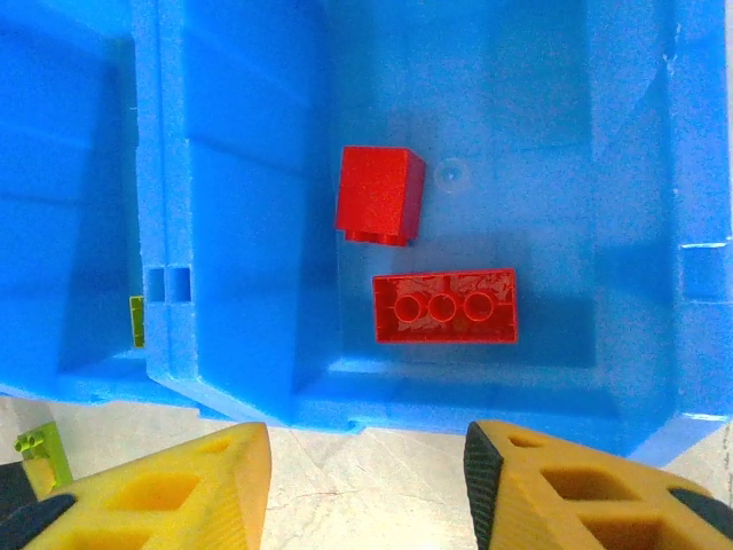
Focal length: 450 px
Should a centred tool travel away from or towards the left side of the frame to grab the green lego at (41, 441)? -> Towards.
Suppose someone pokes the green lego at (41, 441) so it slides left in the picture; does it go away from the centre or toward the centre of the frame? -> Away from the centre.
